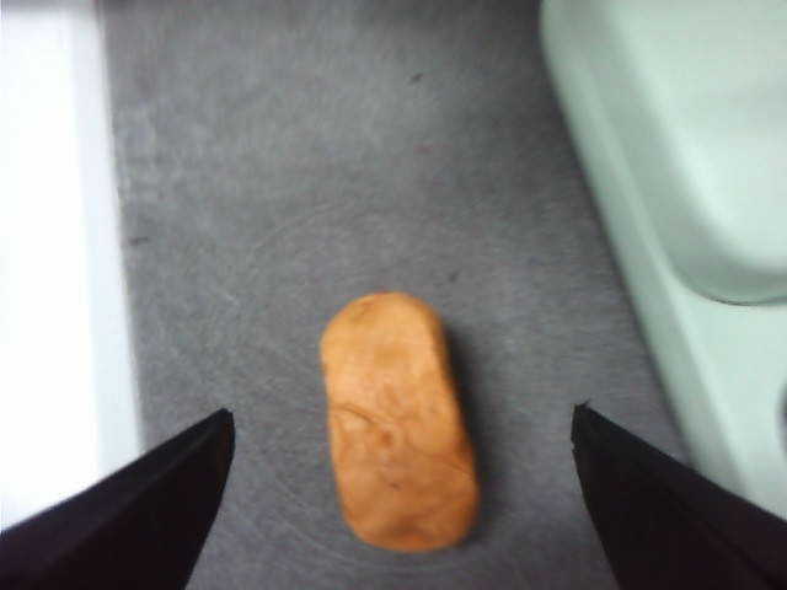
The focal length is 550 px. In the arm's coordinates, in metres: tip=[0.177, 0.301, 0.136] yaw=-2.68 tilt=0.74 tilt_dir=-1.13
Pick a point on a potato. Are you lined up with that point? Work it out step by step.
Potato: at (400, 445)
Spot straight below the gripper: (401, 454)
Offset right in the picture ~ 0.000 m
Offset up in the picture ~ 0.003 m
Picture right, in the arm's axes = (cos(yaw), sin(yaw)) = (cos(-2.68), sin(-2.68)) = (-0.895, -0.445)
Picture up, in the arm's axes = (-sin(yaw), cos(yaw)) = (0.445, -0.895)
Move = offset right * picture right + offset up * picture up = 0.000 * (-0.895, -0.445) + 0.003 * (0.445, -0.895) = (0.001, -0.003) m
Goal = tip + move = (0.177, 0.301) + (0.001, -0.003) = (0.178, 0.298) m
Length of the move = sqrt(0.001**2 + (-0.003)**2) = 0.003 m
Lined up (within 0.02 m)? 0.003 < 0.02, so yes
